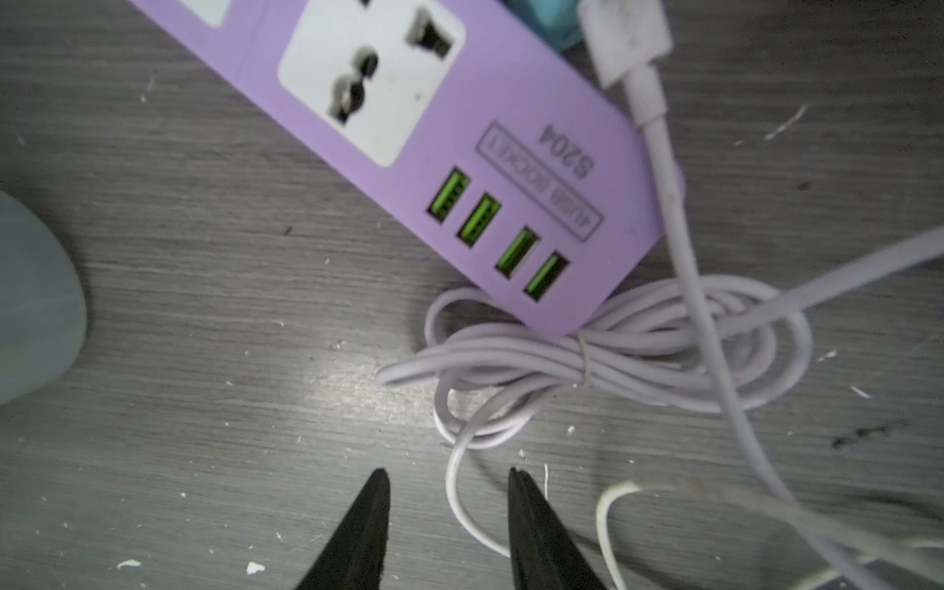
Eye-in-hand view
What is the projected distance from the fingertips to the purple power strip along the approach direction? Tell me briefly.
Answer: 1.9 cm along the approach axis.
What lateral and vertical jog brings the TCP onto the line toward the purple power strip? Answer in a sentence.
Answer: It needs 1.4 cm right and 8.7 cm up.
